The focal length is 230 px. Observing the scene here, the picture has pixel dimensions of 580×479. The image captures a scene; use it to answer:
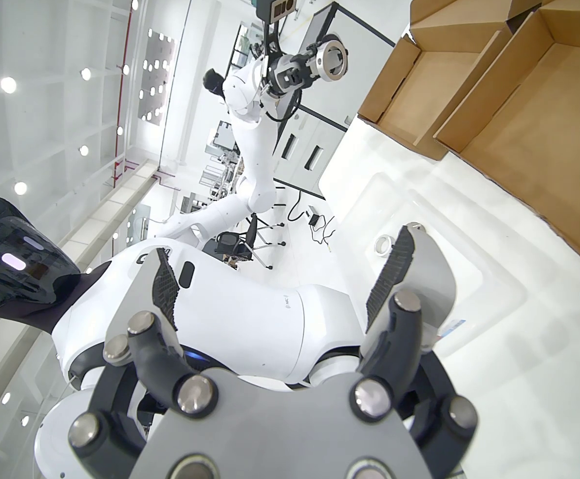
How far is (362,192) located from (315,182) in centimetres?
63.0

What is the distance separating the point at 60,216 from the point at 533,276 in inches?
254.91

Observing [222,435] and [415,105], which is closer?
[222,435]

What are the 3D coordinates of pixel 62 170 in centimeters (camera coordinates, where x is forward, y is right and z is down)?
(418.0, -436.0, -130.6)

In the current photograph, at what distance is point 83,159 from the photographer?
181.35 inches

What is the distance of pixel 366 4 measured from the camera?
2538 millimetres

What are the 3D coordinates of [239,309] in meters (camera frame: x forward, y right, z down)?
(0.470, -0.106, 0.141)

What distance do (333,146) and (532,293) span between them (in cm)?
101.0

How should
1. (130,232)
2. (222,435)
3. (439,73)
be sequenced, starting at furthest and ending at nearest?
(130,232), (439,73), (222,435)

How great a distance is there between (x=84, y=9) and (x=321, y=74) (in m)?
5.930

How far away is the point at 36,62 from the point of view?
3019 mm

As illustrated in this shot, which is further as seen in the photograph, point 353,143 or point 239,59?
point 239,59

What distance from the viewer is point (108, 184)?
5.561m

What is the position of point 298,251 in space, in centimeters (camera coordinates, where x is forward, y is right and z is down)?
(313.2, 7.3, 16.5)

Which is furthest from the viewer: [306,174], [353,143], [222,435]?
[306,174]

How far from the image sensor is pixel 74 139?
4.199 meters

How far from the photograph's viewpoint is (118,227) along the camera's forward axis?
524.6cm

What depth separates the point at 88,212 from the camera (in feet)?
16.981

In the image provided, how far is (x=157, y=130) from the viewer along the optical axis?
18.578ft

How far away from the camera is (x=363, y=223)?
0.613 metres

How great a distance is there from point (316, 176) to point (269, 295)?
0.830 m

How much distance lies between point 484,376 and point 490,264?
0.485ft

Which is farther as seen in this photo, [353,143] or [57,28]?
[57,28]
